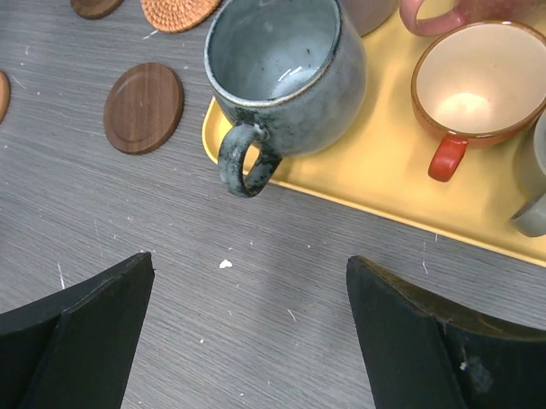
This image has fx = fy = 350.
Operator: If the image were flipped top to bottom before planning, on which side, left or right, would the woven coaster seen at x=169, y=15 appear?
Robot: left
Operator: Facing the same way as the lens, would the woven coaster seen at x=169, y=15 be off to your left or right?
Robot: left
